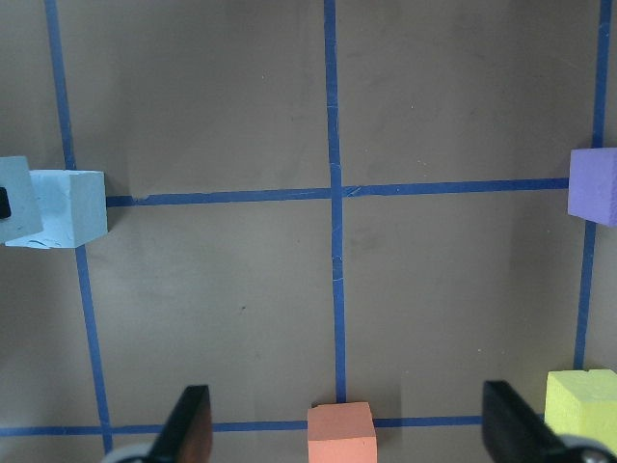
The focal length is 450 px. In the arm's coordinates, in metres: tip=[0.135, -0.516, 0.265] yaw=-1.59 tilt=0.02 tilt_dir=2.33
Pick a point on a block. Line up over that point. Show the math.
Block: pixel (341, 429)
Spot straight below the gripper: (327, 256)
Error right in the image ~ 0.009 m
Error up in the image ~ -0.155 m
Image right, in the arm's axes = (cos(yaw), sin(yaw)) = (cos(-1.59), sin(-1.59)) = (-0.019, -1.000)
Image up, in the arm's axes = (-sin(yaw), cos(yaw)) = (1.000, -0.019)
Move = error right * image right + error up * image up = 0.009 * (-0.019, -1.000) + (-0.155) * (1.000, -0.019) = (-0.155, -0.006) m
Goal = tip + move = (0.135, -0.516) + (-0.155, -0.006) = (-0.020, -0.522) m
Length of the move = sqrt((-0.155)**2 + (-0.006)**2) = 0.155 m
Lined up before the move (within 0.02 m)? 0.155 >= 0.02, so no
